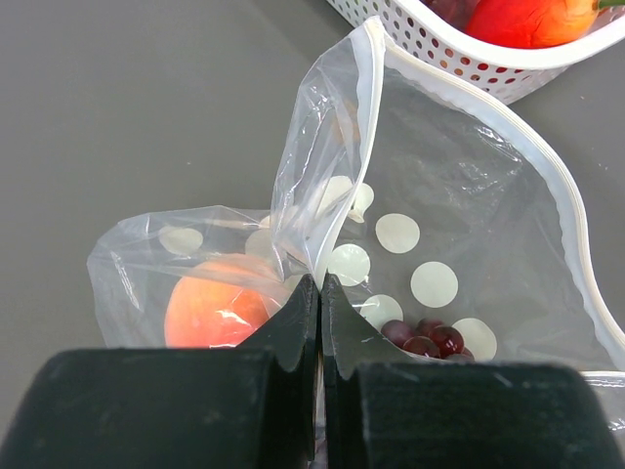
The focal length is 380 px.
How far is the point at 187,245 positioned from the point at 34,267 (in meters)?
0.109

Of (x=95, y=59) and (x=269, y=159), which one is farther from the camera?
(x=95, y=59)

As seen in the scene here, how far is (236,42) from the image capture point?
0.336 meters

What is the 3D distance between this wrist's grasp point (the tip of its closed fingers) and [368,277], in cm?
12.3

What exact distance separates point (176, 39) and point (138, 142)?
107mm

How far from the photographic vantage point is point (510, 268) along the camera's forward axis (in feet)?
0.892

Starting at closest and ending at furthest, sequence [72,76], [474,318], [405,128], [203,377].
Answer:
[203,377] → [474,318] → [405,128] → [72,76]

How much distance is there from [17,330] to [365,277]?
9.44 inches

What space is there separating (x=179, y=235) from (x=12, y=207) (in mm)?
131

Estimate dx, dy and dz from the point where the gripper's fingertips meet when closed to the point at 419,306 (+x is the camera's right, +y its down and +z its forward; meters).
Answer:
(0.069, 0.030, 0.114)

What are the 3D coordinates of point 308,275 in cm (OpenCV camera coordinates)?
(-0.4, 1.5, 14.3)

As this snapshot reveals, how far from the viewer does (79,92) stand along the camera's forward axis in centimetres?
31.8

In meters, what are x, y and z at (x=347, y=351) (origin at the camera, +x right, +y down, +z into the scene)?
(0.006, 0.024, 0.080)

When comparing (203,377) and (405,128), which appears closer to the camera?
(203,377)

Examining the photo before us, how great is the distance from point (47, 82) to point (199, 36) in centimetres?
13.5

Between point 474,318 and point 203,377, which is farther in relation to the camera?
point 474,318

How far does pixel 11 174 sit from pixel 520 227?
38.9 cm

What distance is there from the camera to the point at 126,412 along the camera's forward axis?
31mm

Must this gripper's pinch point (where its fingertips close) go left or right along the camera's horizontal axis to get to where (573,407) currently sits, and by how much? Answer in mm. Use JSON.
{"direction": "right", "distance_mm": 21}

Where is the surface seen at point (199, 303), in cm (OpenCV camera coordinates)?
(-6.9, 4.0, 22.2)

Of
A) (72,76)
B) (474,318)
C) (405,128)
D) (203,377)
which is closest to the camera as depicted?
(203,377)

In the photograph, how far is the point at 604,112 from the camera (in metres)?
0.311

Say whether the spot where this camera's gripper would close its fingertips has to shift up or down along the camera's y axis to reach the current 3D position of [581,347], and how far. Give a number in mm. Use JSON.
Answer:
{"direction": "down", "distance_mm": 57}

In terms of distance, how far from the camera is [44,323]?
0.842 feet

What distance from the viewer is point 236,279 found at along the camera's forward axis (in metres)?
0.231

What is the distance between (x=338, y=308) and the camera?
0.111 metres

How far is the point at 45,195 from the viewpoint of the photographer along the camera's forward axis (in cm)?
28.7
